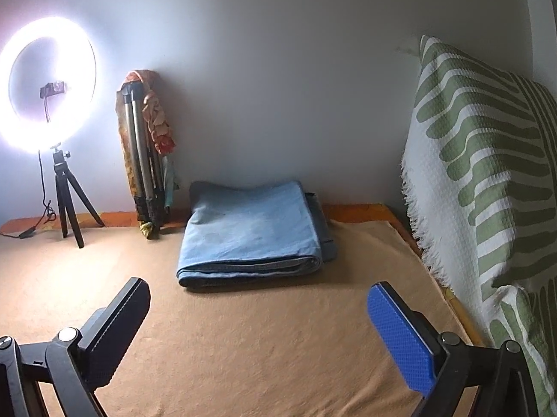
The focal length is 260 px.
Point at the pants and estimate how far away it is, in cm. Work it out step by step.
Position in the image: (251, 233)
Edges: (183, 237), (325, 219)
Apparent span = √((325 − 183)² + (237 − 219)²) = 143 px
Actual span ≈ 25.9 cm
Depth = focal length × actual span ÷ apparent span = 260 × 25.9 ÷ 143 = 47.1 cm
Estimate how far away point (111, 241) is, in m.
0.478
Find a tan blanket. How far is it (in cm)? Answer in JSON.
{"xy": [254, 377], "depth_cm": 25.0}
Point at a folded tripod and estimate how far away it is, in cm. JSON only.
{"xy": [144, 158], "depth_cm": 46.0}
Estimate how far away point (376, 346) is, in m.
0.270
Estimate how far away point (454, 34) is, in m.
0.393
